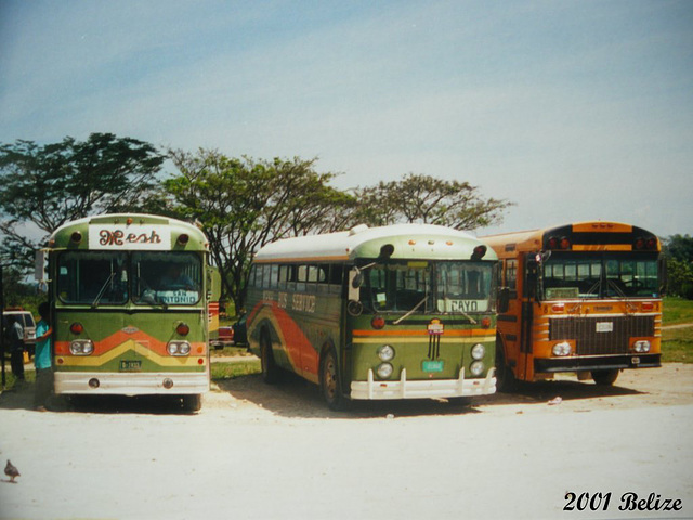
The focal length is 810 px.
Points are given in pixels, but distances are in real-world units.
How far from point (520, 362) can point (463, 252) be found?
2.70m

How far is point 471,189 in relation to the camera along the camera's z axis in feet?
148

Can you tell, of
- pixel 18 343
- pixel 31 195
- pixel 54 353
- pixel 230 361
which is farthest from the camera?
pixel 31 195

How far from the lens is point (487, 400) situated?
14.4m

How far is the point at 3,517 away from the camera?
6707 millimetres

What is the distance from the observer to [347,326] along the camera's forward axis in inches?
484

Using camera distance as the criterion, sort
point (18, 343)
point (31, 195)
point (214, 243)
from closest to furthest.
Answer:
point (18, 343) → point (31, 195) → point (214, 243)

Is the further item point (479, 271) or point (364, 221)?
point (364, 221)

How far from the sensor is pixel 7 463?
7559 mm

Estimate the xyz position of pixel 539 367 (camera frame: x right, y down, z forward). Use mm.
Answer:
(3242, 1807, 13516)

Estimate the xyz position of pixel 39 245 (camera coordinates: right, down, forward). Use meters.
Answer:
(-12.32, -0.59, 32.34)

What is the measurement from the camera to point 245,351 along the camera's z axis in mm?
26359

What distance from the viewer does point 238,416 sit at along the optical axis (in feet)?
41.4

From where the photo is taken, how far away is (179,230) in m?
12.4

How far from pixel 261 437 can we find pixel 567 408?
5465 millimetres

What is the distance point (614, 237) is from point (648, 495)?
6845 mm

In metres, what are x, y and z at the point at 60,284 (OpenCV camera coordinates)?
(-4.31, 0.37, 12.12)

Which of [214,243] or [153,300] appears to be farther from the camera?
[214,243]

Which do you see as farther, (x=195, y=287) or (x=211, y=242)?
(x=211, y=242)

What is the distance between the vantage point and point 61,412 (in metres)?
12.3

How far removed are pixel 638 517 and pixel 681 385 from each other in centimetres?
918

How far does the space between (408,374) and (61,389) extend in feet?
17.1

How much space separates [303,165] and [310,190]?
127 cm
